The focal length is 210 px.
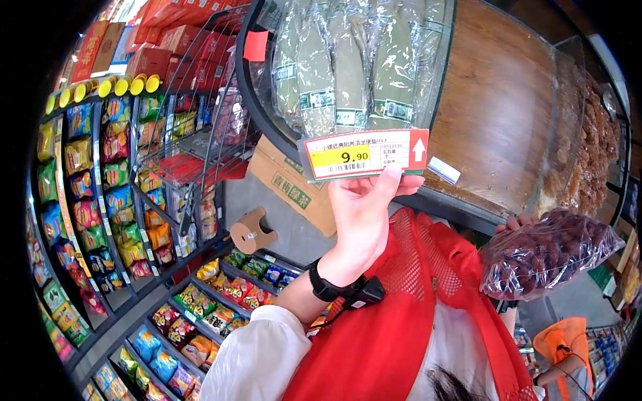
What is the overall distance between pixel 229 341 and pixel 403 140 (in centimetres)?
27.6

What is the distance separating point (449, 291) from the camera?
0.920 feet

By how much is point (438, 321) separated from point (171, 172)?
32.77 inches

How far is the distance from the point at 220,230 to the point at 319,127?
5.283 feet

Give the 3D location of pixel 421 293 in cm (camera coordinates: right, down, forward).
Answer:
(12.4, 11.9, 28.0)

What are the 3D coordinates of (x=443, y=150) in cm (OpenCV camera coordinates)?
(29.1, -18.2, 51.0)

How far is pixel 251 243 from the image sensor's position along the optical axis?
140.6cm

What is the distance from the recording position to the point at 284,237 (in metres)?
1.651

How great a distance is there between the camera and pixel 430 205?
1.394 feet

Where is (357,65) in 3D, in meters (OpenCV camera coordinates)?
(0.044, -0.387, 0.427)

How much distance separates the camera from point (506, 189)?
48.5 centimetres

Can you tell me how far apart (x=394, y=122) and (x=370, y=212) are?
1.361 ft

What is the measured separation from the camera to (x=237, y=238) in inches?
56.68

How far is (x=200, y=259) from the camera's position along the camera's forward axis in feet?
5.128

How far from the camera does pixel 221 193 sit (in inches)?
61.78

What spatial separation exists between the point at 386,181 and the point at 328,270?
0.127 metres

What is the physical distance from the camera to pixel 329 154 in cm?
15.6
